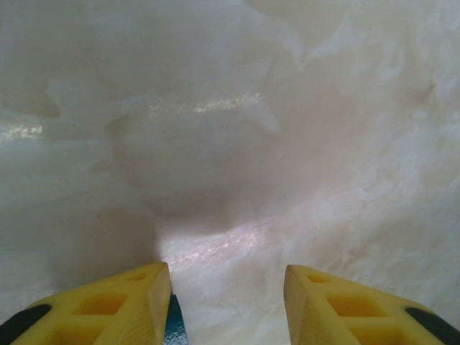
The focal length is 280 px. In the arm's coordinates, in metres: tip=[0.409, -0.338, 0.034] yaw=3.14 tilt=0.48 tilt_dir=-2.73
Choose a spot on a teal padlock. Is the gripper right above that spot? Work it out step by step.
Teal padlock: at (173, 325)
Going straight down, the gripper lands at: (210, 256)
Error right in the image: about -0.018 m
Error up in the image: about -0.016 m
Image right, in the arm's axes = (cos(yaw), sin(yaw)) = (cos(3.14), sin(3.14)) = (-1.000, 0.002)
Image up, in the arm's axes = (-sin(yaw), cos(yaw)) = (-0.002, -1.000)
Move = error right * image right + error up * image up = -0.018 * (-1.000, 0.002) + (-0.016) * (-0.002, -1.000) = (0.018, 0.016) m
Target = tip + move = (0.409, -0.338) + (0.018, 0.016) = (0.427, -0.322) m
Distance to move = sqrt(0.018^2 + 0.016^2) = 0.024 m
Lined up (within 0.02 m)? 0.024 >= 0.02, so no
